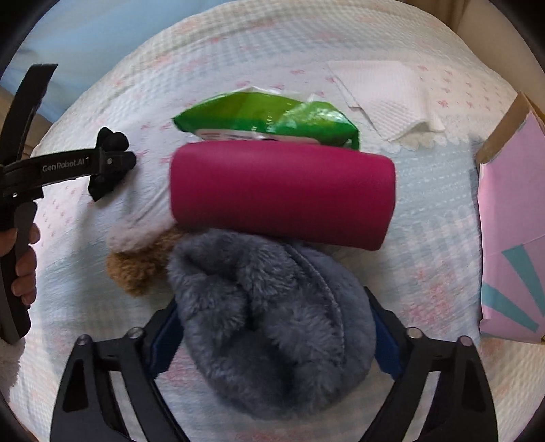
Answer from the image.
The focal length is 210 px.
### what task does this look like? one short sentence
It looks like a gripper is picking up a soft, fuzzy grey item from a pile of mixed objects.

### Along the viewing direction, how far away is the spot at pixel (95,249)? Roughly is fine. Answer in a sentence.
It's about 147 millimetres away.

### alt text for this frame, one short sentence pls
A gripper over a fuzzy grey item, with a dark pink cylindrical object and a shiny packet on a patterned cloth.

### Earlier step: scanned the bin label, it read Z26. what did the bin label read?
It read Z26.

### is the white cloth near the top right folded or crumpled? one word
Folded

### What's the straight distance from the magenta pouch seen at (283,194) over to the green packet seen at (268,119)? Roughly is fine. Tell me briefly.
44 millimetres or so.

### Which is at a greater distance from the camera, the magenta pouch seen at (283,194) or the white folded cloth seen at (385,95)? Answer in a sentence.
That would be the white folded cloth.

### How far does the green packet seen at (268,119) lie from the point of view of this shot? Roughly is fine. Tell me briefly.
Approximately 90 millimetres.

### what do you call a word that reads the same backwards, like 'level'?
A palindrome

